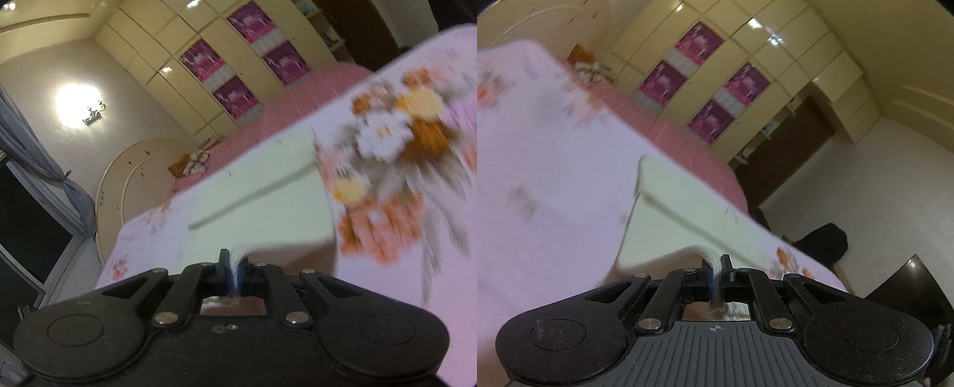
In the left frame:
Query: Judging by depth only, is the floral bedsheet at (402, 166) nearer to the viewer than the cloth at (262, 209)?
Result: Yes
Query: From this vantage point, how far off is the surface at (204, 120)?
Result: 2.76 meters
Query: camera to the surface at (146, 154) distance pls
Result: 2.03 meters
Query: does the surface at (258, 140) sit closer to the lens than the surface at (185, 336) does
Result: No
Query: What's the distance between the cloth at (262, 209) and the surface at (185, 336)?
Result: 0.40 meters
Query: Compared with the surface at (242, 54), is the surface at (79, 242) closer to the camera?
Result: Yes
Query: what is distance of the surface at (227, 86) to the camera
Result: 2.45 meters
